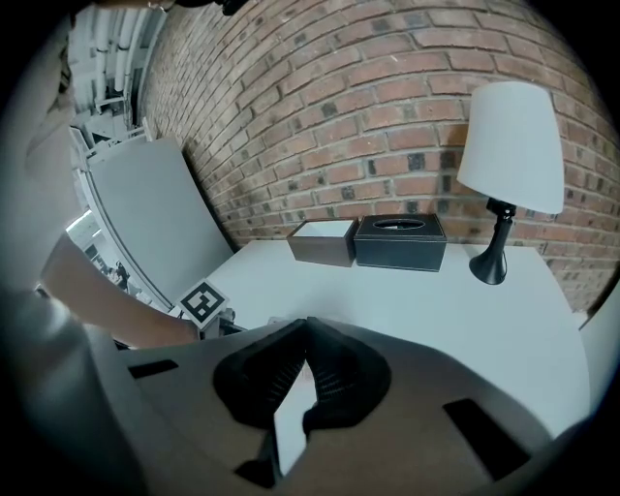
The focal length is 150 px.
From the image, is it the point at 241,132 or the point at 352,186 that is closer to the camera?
the point at 352,186

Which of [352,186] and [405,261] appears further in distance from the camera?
[352,186]

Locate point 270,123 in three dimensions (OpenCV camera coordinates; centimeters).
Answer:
(-12.0, -38.6, 38.4)

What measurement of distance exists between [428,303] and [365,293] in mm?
136

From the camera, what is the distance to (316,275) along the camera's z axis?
41.7 cm

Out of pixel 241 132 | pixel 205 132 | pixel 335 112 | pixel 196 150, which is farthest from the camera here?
pixel 196 150

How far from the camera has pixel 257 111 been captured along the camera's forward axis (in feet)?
1.226

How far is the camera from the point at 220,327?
0.573 ft

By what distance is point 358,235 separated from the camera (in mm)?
340

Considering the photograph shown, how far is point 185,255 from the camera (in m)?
0.669

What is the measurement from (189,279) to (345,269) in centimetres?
83.6

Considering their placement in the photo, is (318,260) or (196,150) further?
(196,150)

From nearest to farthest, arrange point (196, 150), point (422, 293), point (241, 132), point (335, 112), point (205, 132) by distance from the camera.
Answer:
point (422, 293)
point (335, 112)
point (241, 132)
point (205, 132)
point (196, 150)

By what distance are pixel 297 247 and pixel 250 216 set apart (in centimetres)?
39.9

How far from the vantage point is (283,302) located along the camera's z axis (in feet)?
1.220

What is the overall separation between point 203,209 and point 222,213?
4.77 inches

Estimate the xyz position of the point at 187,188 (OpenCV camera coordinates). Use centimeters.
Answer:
(-67.6, -31.1, 65.5)

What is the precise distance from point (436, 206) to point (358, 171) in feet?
0.751

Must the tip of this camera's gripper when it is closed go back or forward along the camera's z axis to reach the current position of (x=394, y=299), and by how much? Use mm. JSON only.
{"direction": "forward", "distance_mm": 166}

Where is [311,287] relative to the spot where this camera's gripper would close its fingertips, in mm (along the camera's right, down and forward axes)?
(15, 64, 279)

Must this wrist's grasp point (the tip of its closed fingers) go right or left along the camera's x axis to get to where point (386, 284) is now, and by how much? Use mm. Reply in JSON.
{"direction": "right", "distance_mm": 187}

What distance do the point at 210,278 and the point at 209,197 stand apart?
0.541 meters

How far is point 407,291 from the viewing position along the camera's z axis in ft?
0.905

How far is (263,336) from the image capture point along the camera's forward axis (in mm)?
76

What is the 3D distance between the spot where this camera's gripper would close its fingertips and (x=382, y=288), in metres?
0.271

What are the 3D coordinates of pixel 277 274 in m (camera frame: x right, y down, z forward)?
(-0.103, 0.103, 0.479)

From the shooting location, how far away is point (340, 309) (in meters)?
0.303
